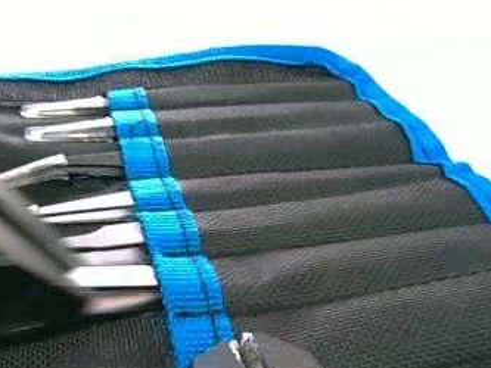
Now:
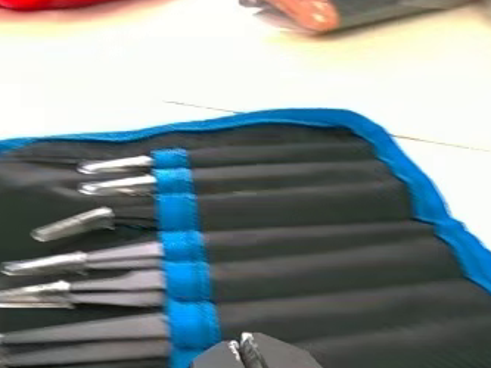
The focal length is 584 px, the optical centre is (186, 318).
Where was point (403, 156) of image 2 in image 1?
[387, 97]
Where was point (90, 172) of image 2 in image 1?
[35, 116]
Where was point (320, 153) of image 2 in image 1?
[298, 93]
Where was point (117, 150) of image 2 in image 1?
[62, 91]
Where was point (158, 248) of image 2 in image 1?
[130, 197]
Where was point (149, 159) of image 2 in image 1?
[103, 100]
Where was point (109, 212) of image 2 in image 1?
[63, 160]
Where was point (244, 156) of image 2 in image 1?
[214, 96]
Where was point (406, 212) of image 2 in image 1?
[405, 154]
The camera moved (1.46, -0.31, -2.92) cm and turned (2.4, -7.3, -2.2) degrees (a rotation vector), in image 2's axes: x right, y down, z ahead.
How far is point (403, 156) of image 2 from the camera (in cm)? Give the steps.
Same point in image 1: (387, 97)
Lens distortion: small
Without the rotation = (387, 97) rotated by (-2.4, 7.3, 2.2) degrees = (479, 123)
Shift in x = 479 - 403 = 76 px
Pixels from centre = 479 - 186 = 293 px
Depth = (focal length * move right - pixels from centre * move ahead) / shift = (584 * 1.46 - 293 * (-2.92)) / 76 = (852.64 - (-855.56)) / 76 = 1708.2 / 76 = 22.5 cm
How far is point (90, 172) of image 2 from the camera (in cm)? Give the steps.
Same point in image 1: (35, 116)
Lens distortion: small
Without the rotation = (35, 116) rotated by (-2.4, 7.3, 2.2) degrees = (121, 143)
Shift in x = 121 - 90 = 31 px
Pixels from centre = 121 - 186 = -65 px
Depth = (focal length * move right - pixels from centre * move ahead) / shift = (584 * 1.46 - (-65) * (-2.92)) / 31 = (852.64 - 189.8) / 31 = 662.84 / 31 = 21.4 cm
